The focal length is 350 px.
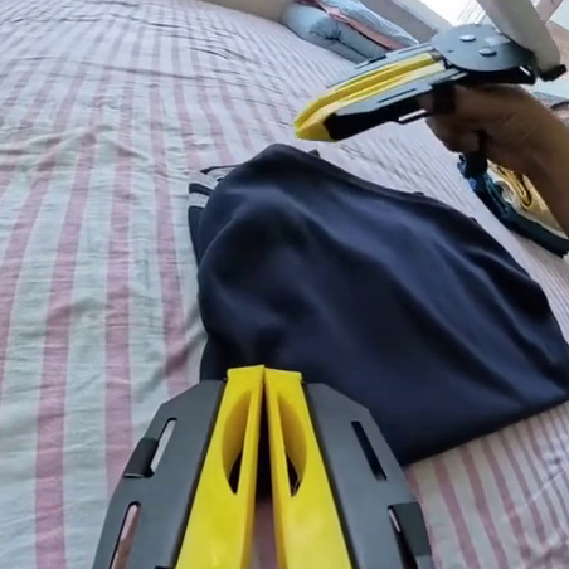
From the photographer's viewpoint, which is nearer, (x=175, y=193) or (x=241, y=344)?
(x=241, y=344)

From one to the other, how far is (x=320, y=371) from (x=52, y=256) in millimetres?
227

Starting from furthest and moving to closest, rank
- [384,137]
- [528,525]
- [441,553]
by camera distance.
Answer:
[384,137], [528,525], [441,553]

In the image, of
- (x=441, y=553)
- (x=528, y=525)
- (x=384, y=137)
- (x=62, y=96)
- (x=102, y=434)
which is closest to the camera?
(x=102, y=434)

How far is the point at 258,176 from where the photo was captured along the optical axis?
388mm

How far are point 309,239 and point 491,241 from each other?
0.43 metres

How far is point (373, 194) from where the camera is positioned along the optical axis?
0.51m

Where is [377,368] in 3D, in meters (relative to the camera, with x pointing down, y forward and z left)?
(0.065, 0.278, -0.076)

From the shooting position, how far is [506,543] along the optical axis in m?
0.23

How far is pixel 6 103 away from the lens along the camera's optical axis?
0.37m

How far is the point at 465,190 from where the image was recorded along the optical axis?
91.2 centimetres

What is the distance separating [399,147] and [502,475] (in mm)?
765

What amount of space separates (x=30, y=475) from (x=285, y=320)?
0.672 ft

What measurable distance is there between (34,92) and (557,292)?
45.29 inches

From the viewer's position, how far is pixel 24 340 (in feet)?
0.64

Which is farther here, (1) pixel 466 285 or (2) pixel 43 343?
(1) pixel 466 285

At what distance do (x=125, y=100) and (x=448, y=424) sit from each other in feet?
1.92

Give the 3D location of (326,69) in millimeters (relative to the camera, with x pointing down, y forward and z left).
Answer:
(-740, 1130, -152)

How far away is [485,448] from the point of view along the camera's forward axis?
1.004ft

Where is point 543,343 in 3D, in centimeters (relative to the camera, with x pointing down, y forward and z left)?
(6.9, 48.3, -41.7)

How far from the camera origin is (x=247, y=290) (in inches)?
10.93

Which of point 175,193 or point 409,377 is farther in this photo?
point 175,193

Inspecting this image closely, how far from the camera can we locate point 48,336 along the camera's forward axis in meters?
0.20
